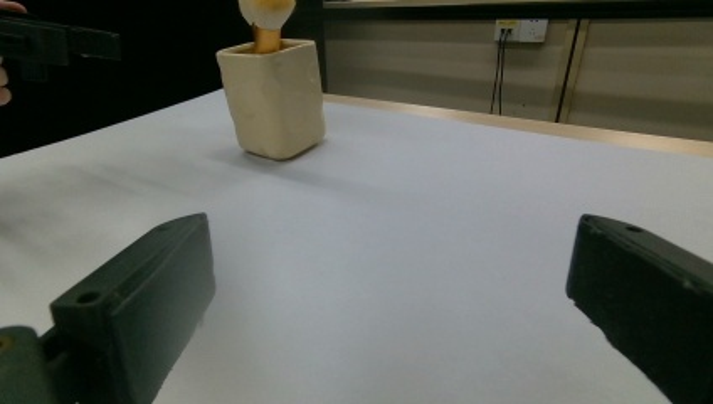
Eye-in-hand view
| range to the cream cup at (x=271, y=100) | 0.348 metres. |
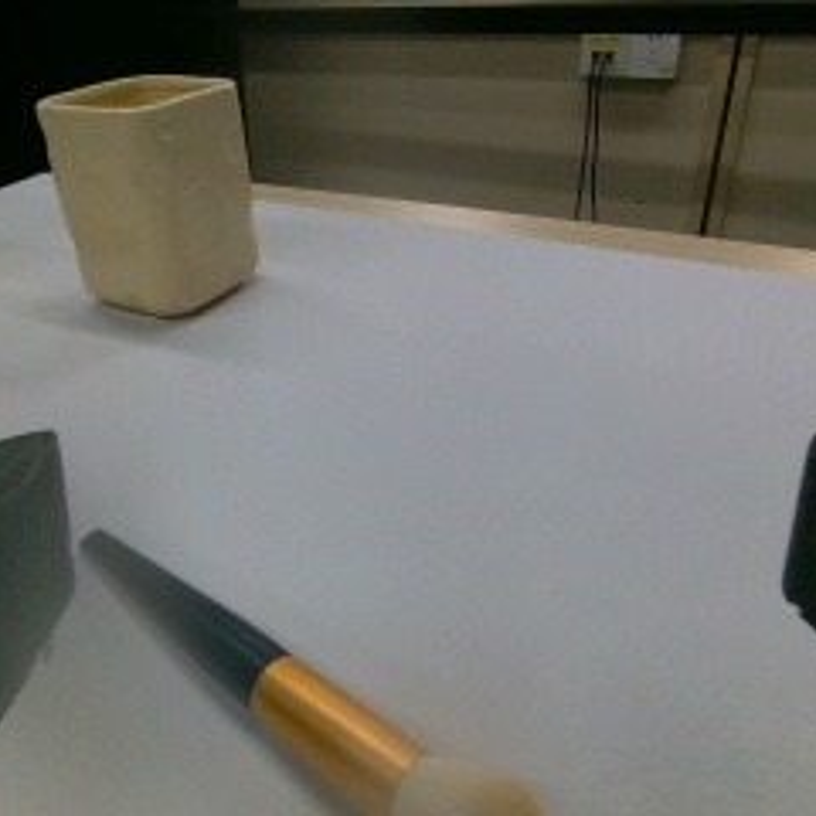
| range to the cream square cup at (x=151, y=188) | 0.351 metres. |
